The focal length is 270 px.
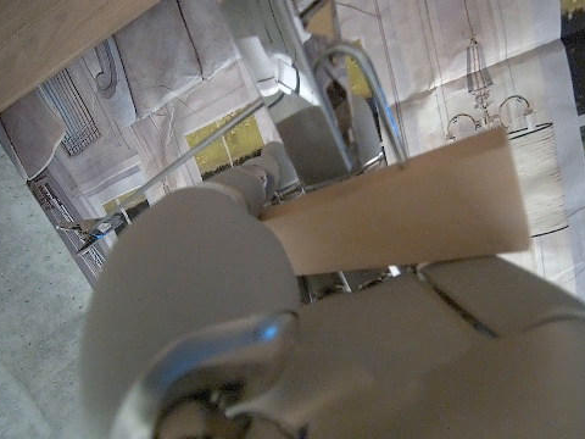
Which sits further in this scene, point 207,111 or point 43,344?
point 43,344

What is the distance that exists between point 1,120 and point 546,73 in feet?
3.41

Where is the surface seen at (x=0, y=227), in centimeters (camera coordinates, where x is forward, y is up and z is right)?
(74.6, -2.0, -78.8)

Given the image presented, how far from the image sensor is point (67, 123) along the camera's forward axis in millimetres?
633

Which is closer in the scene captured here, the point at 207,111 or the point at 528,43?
the point at 528,43

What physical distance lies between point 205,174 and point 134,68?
0.22 meters

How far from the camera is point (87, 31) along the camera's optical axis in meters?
0.46

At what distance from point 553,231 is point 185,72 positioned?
1.868ft

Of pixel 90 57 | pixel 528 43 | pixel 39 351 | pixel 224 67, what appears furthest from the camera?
pixel 39 351

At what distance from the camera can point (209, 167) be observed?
0.52 m

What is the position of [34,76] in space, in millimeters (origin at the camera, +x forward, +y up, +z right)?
(546, 257, -504)

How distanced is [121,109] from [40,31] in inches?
6.01

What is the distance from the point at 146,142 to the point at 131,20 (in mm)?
193

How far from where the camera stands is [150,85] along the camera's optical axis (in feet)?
1.70

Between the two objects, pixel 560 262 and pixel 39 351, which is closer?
pixel 560 262

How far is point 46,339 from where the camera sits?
0.79 metres

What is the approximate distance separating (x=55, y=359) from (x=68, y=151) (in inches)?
22.29

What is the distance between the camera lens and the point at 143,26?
486 millimetres

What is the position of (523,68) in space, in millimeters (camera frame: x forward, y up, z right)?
(289, 148, 248)

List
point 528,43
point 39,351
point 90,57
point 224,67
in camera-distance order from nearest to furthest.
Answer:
point 528,43, point 224,67, point 90,57, point 39,351

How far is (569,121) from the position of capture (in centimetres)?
28.4

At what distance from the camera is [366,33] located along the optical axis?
34.5 cm

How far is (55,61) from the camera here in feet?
1.70
